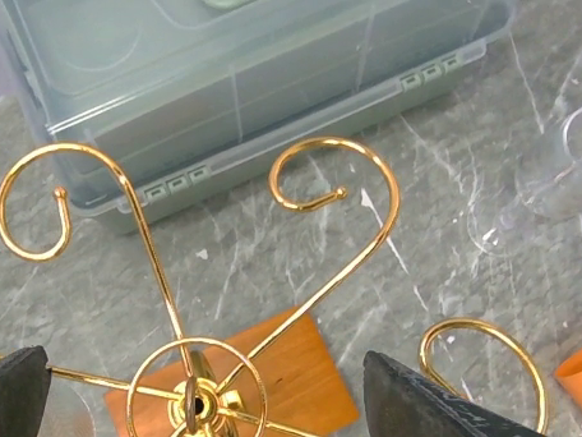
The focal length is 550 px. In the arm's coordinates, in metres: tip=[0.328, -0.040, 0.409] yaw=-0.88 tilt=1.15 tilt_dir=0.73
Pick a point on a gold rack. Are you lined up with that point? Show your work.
Gold rack: at (208, 418)
Where the gripper would land if it went straight down: (222, 390)
Error right in the picture ≈ -0.005 m
Error up in the picture ≈ -0.011 m
Picture right, in the arm's axes = (cos(yaw), sin(yaw)) = (cos(-0.88), sin(-0.88)) = (0.637, -0.771)
Picture up, in the arm's axes = (-sin(yaw), cos(yaw)) = (0.771, 0.637)
Move = error right × picture right + error up × picture up = -0.005 × (0.637, -0.771) + (-0.011) × (0.771, 0.637) = (-0.012, -0.003) m
Target = tip + move = (0.328, -0.040) + (-0.012, -0.003) = (0.316, -0.043) m
Length of the move = √((-0.012)² + (-0.003)²) = 0.012 m
Lined up (within 0.02 m)? 0.012 < 0.02, so yes
